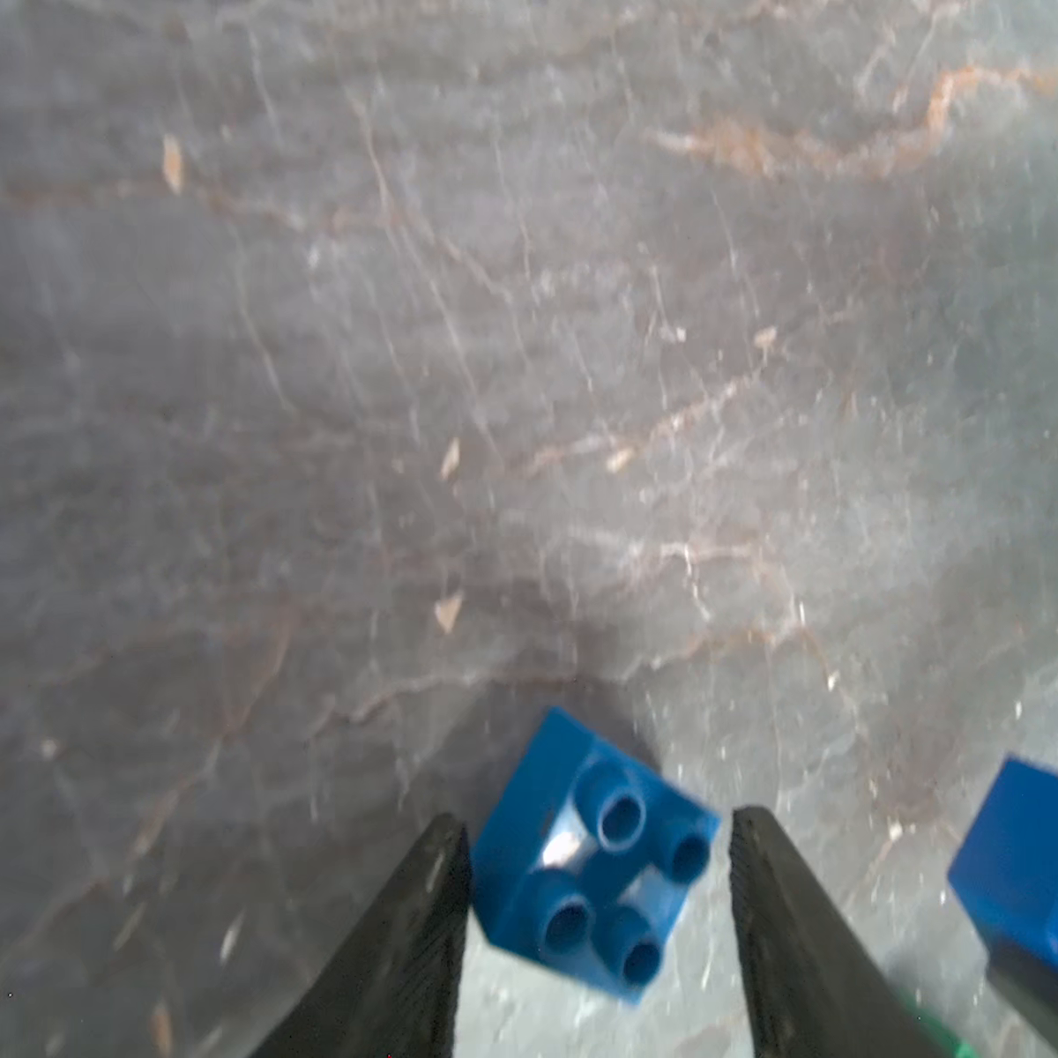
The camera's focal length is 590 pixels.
- Does the blue brick located at (592,850) stretch wider than 3 inches?
- no
- For this image, determine the depth of the blue brick located at (592,850). A rough figure will do.
- about 4 inches
